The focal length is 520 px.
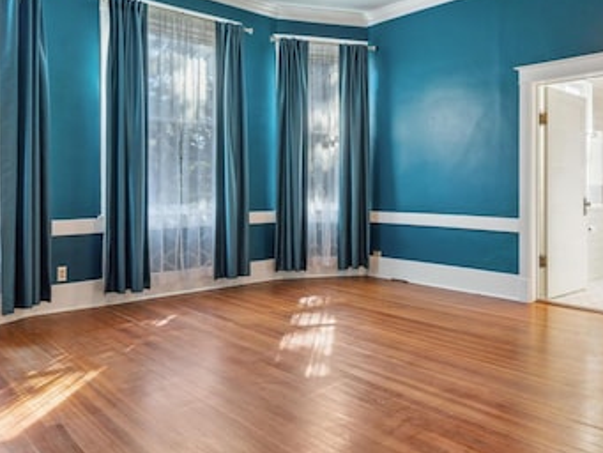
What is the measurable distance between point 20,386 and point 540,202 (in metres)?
4.21

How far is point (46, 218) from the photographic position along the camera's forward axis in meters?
4.67

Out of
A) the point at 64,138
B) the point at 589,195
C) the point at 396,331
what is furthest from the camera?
the point at 589,195

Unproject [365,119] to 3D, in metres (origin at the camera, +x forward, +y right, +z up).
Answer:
(6.16, 0.78, 1.29)

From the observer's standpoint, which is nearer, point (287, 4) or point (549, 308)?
point (549, 308)

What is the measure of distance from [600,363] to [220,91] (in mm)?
4306

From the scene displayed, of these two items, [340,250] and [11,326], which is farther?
[340,250]

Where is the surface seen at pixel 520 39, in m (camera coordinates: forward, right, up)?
(4.61, 2.09, 1.77)

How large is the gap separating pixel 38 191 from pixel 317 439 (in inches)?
131

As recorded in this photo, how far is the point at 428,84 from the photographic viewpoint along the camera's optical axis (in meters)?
5.57

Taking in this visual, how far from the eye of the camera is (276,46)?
603cm

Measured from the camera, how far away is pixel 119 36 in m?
4.91

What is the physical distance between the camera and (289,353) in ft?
11.9

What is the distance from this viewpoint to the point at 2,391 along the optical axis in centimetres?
319

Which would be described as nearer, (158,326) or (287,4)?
(158,326)

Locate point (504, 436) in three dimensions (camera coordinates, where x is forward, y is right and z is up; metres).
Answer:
(2.30, 0.91, -0.93)

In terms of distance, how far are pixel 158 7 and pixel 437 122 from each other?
9.93ft

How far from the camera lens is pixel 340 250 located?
20.4 ft

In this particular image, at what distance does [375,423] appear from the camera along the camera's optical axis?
252 cm

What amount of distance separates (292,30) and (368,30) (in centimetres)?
95

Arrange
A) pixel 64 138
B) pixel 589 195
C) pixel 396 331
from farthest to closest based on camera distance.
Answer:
pixel 589 195
pixel 64 138
pixel 396 331

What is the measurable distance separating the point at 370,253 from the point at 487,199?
5.71 feet

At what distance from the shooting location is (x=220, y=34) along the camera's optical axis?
5541mm
